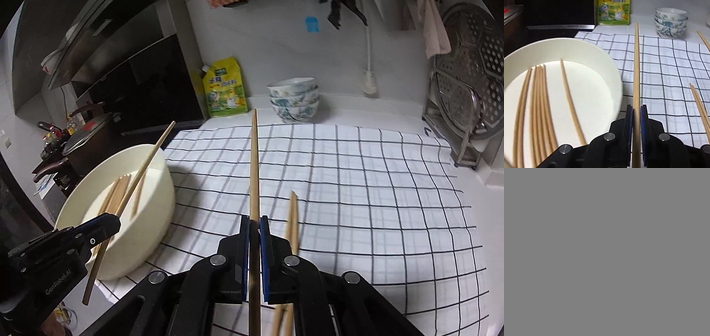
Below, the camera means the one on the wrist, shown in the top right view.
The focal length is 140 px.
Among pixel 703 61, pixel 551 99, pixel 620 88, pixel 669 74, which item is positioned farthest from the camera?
pixel 703 61

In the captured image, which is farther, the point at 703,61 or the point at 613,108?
the point at 703,61

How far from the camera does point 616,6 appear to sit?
1.613 feet

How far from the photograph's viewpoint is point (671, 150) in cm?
6.3

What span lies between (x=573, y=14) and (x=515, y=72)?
32.7 centimetres

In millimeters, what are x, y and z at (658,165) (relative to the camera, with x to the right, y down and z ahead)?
(26, 46, 66)

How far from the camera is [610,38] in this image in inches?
16.98

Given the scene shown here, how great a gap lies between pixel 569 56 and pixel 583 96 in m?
0.115

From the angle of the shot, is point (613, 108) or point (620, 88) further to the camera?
point (613, 108)

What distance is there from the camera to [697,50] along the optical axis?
0.378 meters

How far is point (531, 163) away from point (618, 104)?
0.543ft

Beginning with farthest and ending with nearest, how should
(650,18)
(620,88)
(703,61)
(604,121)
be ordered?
1. (650,18)
2. (703,61)
3. (604,121)
4. (620,88)

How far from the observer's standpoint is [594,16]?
0.492 metres

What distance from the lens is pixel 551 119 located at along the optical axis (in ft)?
0.749

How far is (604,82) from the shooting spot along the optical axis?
0.925 feet

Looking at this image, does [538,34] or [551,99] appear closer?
[551,99]

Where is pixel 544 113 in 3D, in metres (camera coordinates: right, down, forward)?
(-0.111, 0.053, 0.232)

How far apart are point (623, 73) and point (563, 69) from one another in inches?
5.47

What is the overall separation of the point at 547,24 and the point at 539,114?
1.528ft

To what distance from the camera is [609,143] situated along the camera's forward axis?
7.8 cm

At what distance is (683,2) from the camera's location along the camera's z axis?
1.411 ft

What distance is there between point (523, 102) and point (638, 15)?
0.502 metres

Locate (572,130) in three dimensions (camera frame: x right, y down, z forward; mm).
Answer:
(-57, 73, 216)
